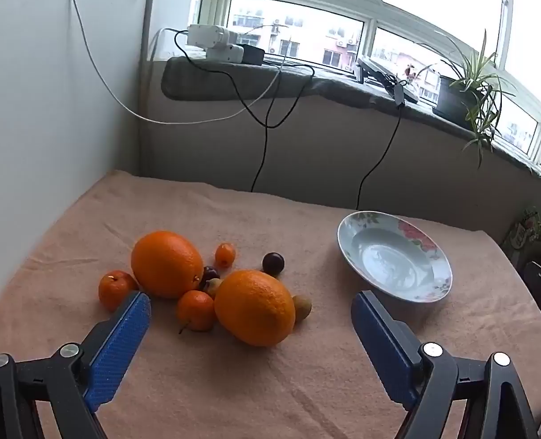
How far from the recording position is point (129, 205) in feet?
1.17

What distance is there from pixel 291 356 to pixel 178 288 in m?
0.12

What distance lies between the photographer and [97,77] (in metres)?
0.31

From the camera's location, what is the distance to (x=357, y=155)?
553mm

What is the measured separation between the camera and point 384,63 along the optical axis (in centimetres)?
112.0

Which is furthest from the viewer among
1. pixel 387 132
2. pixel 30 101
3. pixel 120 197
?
pixel 387 132

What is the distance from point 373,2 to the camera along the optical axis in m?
0.89

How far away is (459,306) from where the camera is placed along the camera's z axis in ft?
1.01

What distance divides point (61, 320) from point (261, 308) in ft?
0.63

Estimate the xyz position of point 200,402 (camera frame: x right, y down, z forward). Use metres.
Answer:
(-0.052, 0.143, 0.174)

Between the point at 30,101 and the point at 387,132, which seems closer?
the point at 30,101

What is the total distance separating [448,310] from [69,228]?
0.52 meters

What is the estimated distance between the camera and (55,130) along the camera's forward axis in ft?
0.81

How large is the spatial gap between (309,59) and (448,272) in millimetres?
1194

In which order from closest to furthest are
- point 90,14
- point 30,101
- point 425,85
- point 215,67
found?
point 30,101 < point 90,14 < point 215,67 < point 425,85

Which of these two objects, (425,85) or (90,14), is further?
(425,85)

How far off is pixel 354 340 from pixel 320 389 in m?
0.07

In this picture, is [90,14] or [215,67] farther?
[215,67]

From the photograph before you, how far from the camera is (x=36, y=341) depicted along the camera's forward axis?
0.16 meters

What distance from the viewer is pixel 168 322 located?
0.23 metres

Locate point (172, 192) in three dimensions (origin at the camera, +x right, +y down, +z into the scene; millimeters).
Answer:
(-152, -42, 404)

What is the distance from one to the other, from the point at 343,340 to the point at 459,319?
0.618 ft

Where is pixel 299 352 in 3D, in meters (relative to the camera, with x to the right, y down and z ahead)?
(0.029, 0.122, 0.231)
